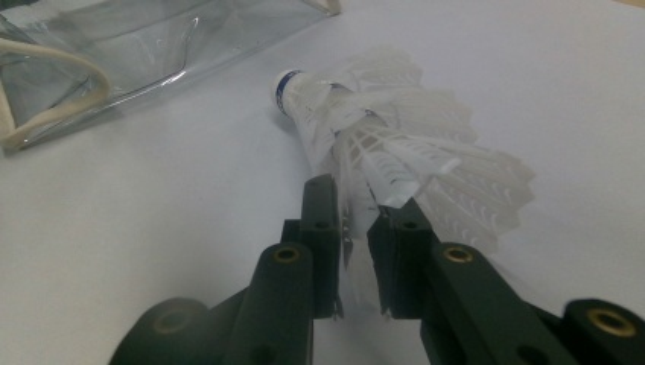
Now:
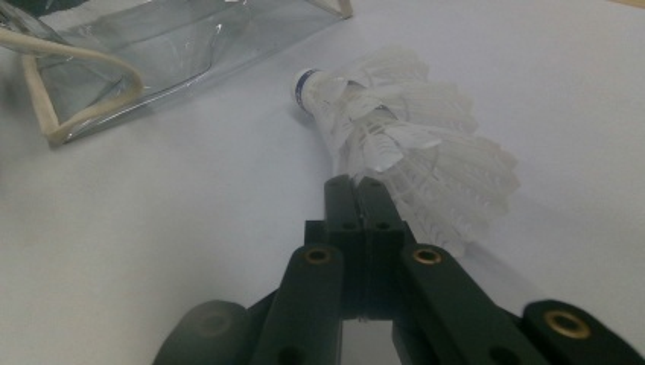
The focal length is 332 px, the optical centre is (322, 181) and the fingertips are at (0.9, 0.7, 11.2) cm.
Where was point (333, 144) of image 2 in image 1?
[315, 155]
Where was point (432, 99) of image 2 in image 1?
[425, 106]
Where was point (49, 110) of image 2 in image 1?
[4, 113]
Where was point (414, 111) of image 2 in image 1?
[406, 119]
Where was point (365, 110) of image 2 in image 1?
[350, 117]
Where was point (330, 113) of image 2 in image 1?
[312, 120]
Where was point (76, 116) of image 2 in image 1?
[34, 120]
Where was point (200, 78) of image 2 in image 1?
[173, 78]
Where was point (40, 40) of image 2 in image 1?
out of view
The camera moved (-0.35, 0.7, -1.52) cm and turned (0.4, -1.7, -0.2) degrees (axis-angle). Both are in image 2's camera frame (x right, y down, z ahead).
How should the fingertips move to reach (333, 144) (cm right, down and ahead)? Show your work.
Same point in image 1: (315, 155)
Lens distortion: small
Without the rotation = (315, 155) rotated by (-0.4, 1.7, 0.2) degrees = (325, 157)
Disparity in y = 157 - 144 = 13 px
Pixels from centre = 157 - 181 = -24 px
Depth = (focal length · move down - pixels from centre · move ahead) / disparity = (332 · 0.7 - (-24) · (-1.52)) / 13 = (232.4 - 36.48) / 13 = 195.92 / 13 = 15.1 cm
Right of the camera = (x - centre x) · depth / focal length = (333 - 322) · 15.1 / 332 = 0.5 cm
Down from the camera = (y - centre y) · depth / focal length = (144 - 181) · 15.1 / 332 = -1.7 cm
From the fingertips = (right, down, depth) - fingertips = (0.5, -1.7, 15.1) - (0.9, 0.7, 11.2) = (-0.4, -2.4, 3.9) cm
Would closing now pinch that exact spot? no
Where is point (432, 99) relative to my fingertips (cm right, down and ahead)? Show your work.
Same point in image 1: (425, 106)
Lens distortion: small
Without the rotation = (425, 106) rotated by (-0.4, 1.7, 0.2) degrees = (436, 108)
Disparity in y = 108 - 99 = 9 px, too small to triangulate
Depth ≈ 15.1 cm
Right of the camera = (x - centre x) · depth / focal length = (432 - 322) · 15.1 / 332 = 5.0 cm
Down from the camera = (y - centre y) · depth / focal length = (99 - 181) · 15.1 / 332 = -3.7 cm
From the fingertips = (right, down, depth) - fingertips = (5.0, -3.7, 15.1) - (0.9, 0.7, 11.2) = (4.1, -4.4, 3.9) cm
Would closing now pinch that exact spot? no
